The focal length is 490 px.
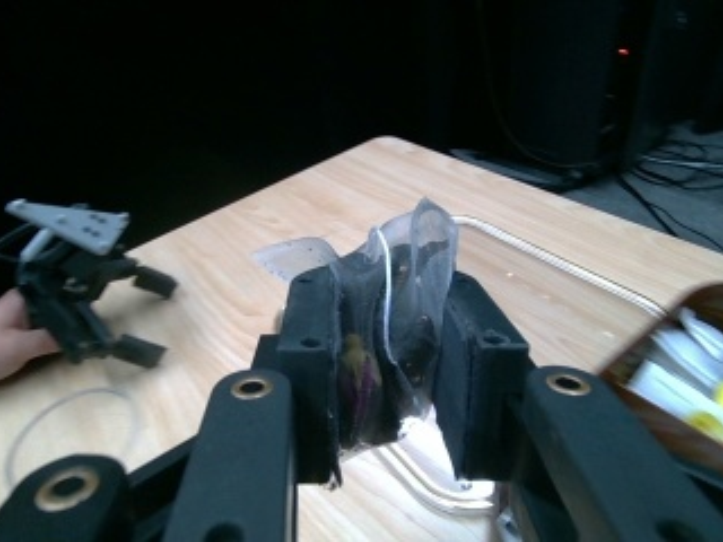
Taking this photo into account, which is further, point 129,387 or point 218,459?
point 129,387

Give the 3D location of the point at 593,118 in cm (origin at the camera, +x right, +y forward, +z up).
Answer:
(73.5, 159.2, 48.6)

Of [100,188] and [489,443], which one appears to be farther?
[100,188]

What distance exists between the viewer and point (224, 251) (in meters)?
0.549

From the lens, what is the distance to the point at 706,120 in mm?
1909

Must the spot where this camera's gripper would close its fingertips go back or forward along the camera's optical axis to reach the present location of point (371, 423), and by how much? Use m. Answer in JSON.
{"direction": "back", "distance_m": 0.021}

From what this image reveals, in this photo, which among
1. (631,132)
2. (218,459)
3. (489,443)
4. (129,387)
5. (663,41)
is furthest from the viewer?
(631,132)

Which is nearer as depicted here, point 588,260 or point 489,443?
point 489,443

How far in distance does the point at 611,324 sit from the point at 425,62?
141.3cm

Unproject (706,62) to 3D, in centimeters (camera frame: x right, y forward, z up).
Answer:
(124.1, 182.0, 75.5)

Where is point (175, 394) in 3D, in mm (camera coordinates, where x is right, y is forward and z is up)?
(-152, 392, -100)

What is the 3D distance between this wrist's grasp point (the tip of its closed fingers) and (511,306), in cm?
33.8

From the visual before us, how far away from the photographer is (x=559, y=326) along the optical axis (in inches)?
15.82

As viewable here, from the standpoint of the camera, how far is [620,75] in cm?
156.0

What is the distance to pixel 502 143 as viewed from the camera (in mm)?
1770

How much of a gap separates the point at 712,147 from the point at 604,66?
2.124ft

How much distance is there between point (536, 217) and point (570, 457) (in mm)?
498

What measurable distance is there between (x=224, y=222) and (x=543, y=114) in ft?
4.604

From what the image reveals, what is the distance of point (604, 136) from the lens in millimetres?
1660

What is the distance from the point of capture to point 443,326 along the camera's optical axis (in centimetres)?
9.0

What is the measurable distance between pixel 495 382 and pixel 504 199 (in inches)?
20.16

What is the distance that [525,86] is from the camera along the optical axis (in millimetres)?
1655

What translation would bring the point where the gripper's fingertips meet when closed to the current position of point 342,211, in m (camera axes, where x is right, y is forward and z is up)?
(-0.027, 0.473, 0.078)

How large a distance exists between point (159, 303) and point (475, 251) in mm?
322

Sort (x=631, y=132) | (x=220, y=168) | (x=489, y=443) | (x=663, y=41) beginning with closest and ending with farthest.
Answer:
(x=489, y=443) → (x=220, y=168) → (x=663, y=41) → (x=631, y=132)

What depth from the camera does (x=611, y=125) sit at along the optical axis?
5.424 feet

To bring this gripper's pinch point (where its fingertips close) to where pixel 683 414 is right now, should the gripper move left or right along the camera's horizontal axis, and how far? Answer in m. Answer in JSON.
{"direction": "right", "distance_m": 0.174}
